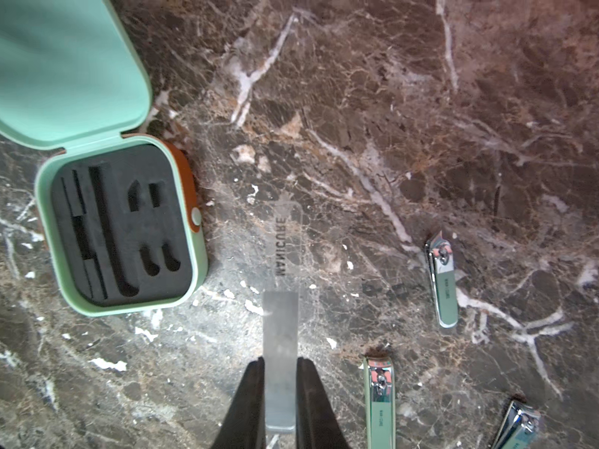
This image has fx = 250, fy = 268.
Give me the range from the camera to the surface at <458, 61>. [millimetres] Reply in plain English.
Answer: The surface at <458, 61> appears at a camera distance of 158 millimetres.
Please verify whether the lens is less than 200 millimetres from the surface at <272, 22>. Return a boolean.
Answer: true
please estimate depth for the surface at <535, 339>
[millimetres] Reply in plain English.
Answer: The surface at <535, 339> appears at a camera distance of 175 millimetres.
Not the pixel distance, the real one: how far is the surface at <458, 61> from the surface at <394, 31>? [millimetres] Reply in plain English.
Answer: The real-world distance between the surface at <458, 61> and the surface at <394, 31> is approximately 41 millimetres.
The surface at <519, 186> — depth? [millimetres] Reply in plain English.
Answer: The camera sees the surface at <519, 186> at a depth of 165 millimetres.
